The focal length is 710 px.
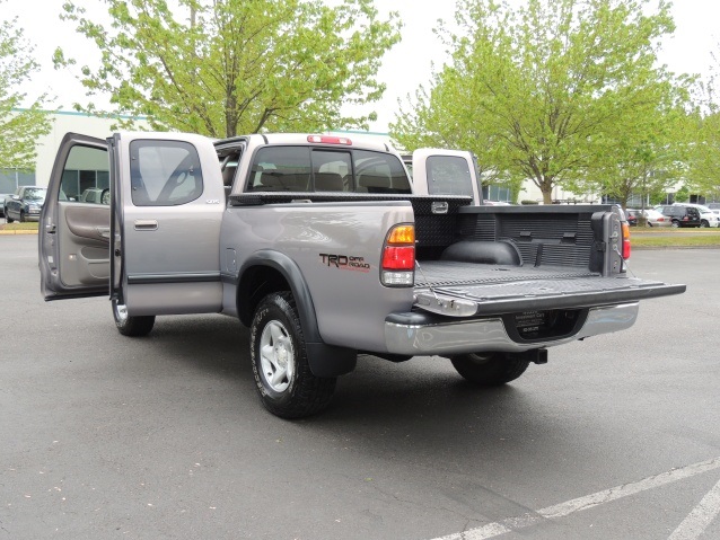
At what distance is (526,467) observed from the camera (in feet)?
13.5

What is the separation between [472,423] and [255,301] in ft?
6.17

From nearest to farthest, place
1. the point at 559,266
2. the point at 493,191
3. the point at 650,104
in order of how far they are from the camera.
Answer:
1. the point at 559,266
2. the point at 650,104
3. the point at 493,191

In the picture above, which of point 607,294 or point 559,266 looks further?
point 559,266

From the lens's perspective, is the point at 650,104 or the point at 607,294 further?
the point at 650,104

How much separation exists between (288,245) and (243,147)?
1568 mm

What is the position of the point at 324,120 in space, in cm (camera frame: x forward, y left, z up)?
(1811, 91, 385)

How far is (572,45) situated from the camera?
72.2 ft

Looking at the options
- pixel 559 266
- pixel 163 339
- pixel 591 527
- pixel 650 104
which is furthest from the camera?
pixel 650 104

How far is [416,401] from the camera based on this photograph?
5.38 metres

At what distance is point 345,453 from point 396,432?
1.72 feet

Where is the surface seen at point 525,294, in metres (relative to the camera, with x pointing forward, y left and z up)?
(3.99, -0.94, -0.14)

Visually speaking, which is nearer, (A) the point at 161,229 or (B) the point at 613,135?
(A) the point at 161,229

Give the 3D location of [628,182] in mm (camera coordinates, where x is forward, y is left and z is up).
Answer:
(37129, -14098, 4628)

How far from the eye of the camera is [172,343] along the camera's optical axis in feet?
23.9

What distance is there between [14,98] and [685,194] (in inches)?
1896

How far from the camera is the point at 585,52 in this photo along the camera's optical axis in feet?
72.1

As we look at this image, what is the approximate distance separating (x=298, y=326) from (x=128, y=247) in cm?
180

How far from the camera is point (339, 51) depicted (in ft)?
57.0

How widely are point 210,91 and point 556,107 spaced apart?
36.3 ft

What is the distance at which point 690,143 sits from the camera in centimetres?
2963

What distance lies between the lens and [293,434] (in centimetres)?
458

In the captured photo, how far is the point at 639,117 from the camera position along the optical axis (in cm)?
2175
